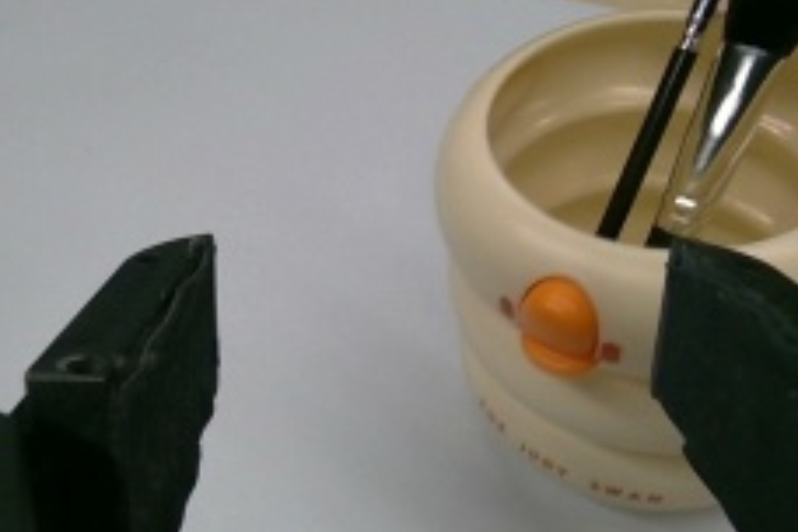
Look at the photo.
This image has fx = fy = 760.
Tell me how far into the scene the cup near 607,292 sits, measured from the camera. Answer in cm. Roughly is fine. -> 14 cm
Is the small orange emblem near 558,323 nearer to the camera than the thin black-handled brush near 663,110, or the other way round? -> the small orange emblem
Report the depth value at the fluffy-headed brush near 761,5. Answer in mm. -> 166 mm
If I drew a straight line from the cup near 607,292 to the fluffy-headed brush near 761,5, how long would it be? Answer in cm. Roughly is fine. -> 8 cm
